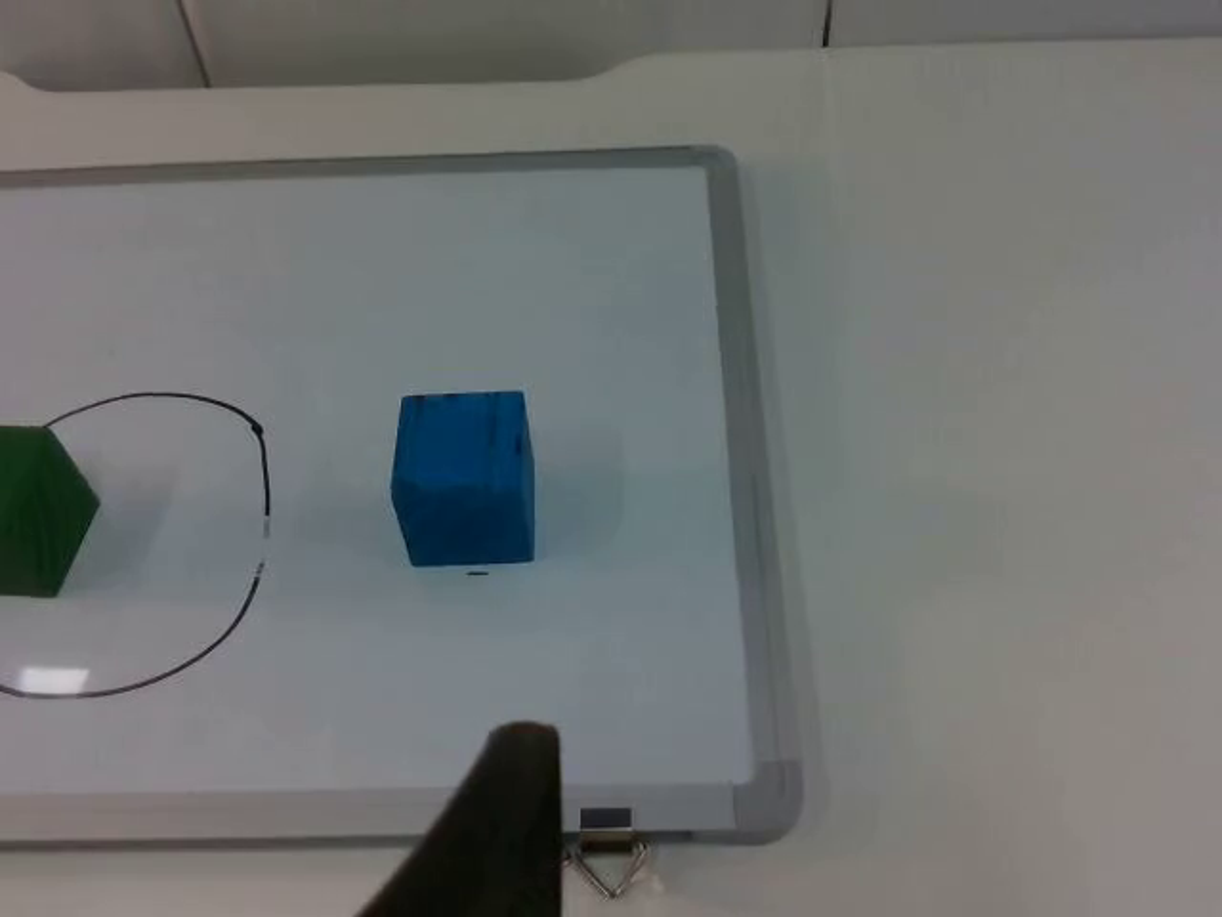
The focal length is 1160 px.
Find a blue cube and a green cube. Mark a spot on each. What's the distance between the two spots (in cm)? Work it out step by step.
Blue cube: pixel (463, 480), depth ≈ 42.4 cm
Green cube: pixel (39, 512), depth ≈ 44.9 cm
Offset in the image plane ≈ 16.5 cm
Depth offset = 44.9 - 42.4 = 2.5 cm
Distance = √(offset in the image plane² + depth offset²) = √(16.5² + 2.5²) = 16.7 cm
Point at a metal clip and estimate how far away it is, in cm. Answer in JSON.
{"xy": [608, 870], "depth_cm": 38.7}
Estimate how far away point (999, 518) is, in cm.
47.0
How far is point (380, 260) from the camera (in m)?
0.588
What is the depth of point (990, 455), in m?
0.491
